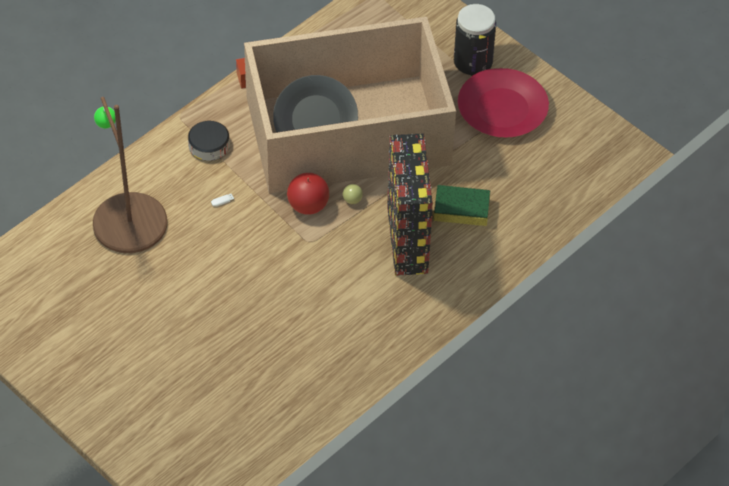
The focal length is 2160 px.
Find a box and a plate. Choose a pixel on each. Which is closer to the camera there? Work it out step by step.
Box: pixel (409, 204), depth ≈ 407.0 cm
Plate: pixel (503, 102), depth ≈ 451.6 cm
Comparison: 407.0 < 451.6
Answer: box
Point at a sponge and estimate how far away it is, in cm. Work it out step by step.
Pixel: (462, 205)
Opposite edges: (460, 222), (463, 187)
Span in the image = √((463 − 460)² + (222 − 187)²) = 35 px
Real span ≈ 7.4 cm
Depth = focal length × real span / span in the image = 2160 × 7.4 / 35 = 456.7 cm
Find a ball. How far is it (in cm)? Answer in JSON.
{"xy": [103, 118], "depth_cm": 417.4}
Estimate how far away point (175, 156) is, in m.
4.423
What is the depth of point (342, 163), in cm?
433.9
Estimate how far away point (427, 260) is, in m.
4.215
